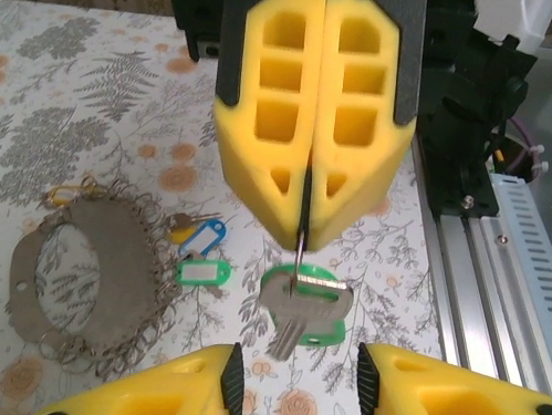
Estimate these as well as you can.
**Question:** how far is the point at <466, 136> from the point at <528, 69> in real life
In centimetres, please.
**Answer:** 8.7 centimetres.

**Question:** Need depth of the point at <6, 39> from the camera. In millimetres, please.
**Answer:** 617 millimetres.

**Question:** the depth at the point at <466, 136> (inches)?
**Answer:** 17.5 inches.

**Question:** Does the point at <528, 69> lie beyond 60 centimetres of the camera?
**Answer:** No.

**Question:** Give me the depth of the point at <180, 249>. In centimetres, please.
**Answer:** 39.5 centimetres.

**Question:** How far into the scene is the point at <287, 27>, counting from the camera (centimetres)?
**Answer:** 11.3 centimetres.

